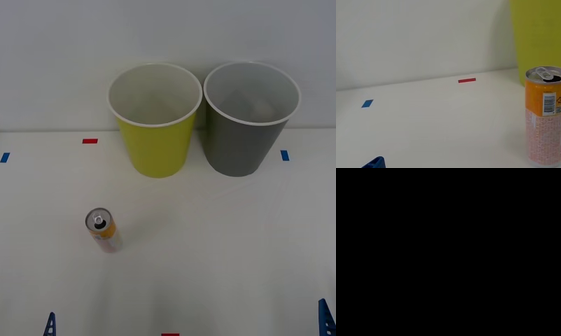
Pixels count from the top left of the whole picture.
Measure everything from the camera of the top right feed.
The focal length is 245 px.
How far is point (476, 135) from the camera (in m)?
0.42
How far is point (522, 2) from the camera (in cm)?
45.6
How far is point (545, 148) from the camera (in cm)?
31.7
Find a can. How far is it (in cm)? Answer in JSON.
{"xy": [546, 116], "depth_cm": 29.5}
